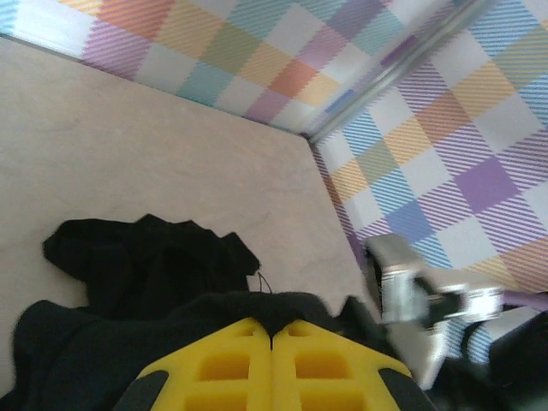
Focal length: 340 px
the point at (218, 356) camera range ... 2.8 in
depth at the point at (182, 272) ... 16.0 in
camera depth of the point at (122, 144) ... 19.7 in
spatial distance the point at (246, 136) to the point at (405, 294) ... 23.6 in
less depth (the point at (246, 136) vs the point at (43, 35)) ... the point at (43, 35)
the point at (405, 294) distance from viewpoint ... 7.0 in
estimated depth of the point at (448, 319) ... 6.9 in
